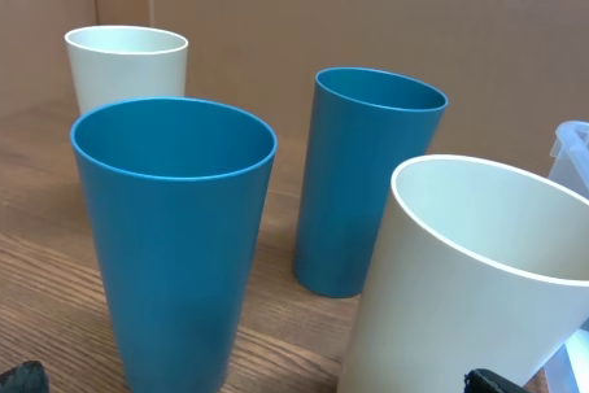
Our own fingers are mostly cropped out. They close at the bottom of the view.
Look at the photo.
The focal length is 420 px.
the blue cup at (175, 153) horizontal side vs hand ... Left.
fingertips to the blue cup at (175, 153) along approach axis ... 0.161 m.
